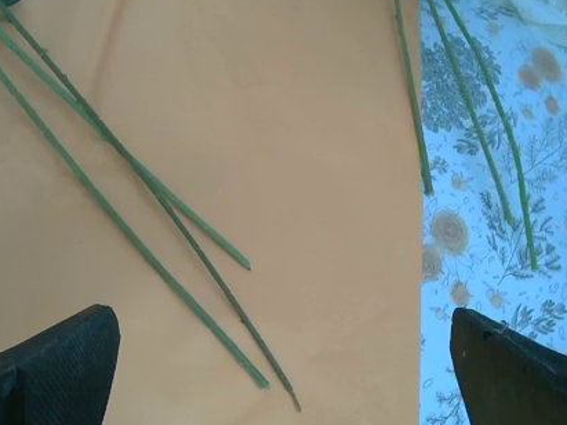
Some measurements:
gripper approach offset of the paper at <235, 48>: 323 mm
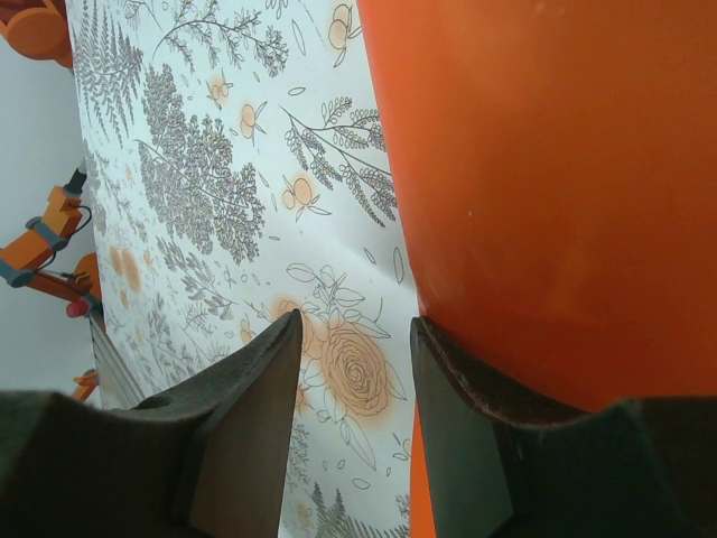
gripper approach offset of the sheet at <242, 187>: 86 mm
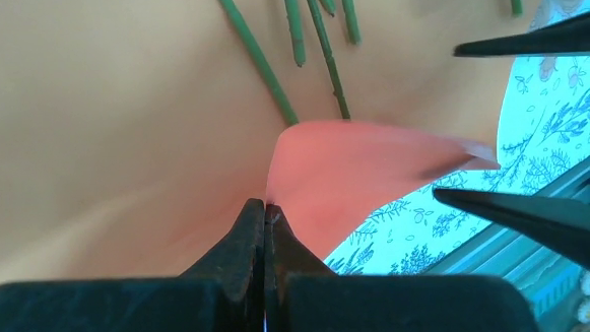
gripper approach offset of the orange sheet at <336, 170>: 51 mm
